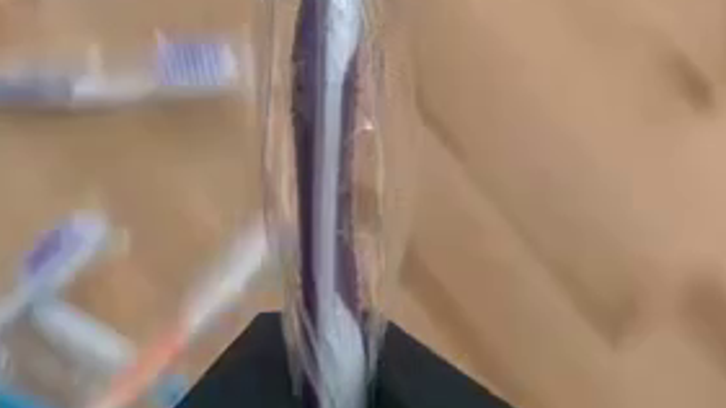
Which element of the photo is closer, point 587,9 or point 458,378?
point 458,378

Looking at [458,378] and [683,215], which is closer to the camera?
[458,378]

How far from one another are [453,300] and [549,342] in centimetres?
3.5

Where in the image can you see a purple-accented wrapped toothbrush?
(313, 42)

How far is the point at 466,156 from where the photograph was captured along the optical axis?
0.314m

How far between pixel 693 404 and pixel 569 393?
0.041m

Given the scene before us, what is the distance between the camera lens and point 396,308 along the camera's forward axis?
0.996 feet

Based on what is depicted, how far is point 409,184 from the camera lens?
312 millimetres

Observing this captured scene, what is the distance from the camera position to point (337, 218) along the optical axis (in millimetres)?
88

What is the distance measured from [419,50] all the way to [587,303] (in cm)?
11.0

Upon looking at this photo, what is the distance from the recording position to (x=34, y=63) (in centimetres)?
32.1

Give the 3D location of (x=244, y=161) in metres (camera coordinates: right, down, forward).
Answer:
(-0.045, -0.016, 0.313)

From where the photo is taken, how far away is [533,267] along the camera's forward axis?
0.307 metres

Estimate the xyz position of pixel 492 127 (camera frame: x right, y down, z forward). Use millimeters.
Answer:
(46, -28, 316)

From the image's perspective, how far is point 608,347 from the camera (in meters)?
0.301

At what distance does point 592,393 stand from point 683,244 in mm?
61

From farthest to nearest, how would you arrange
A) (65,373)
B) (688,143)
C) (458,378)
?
(688,143)
(65,373)
(458,378)

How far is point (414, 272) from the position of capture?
306 mm
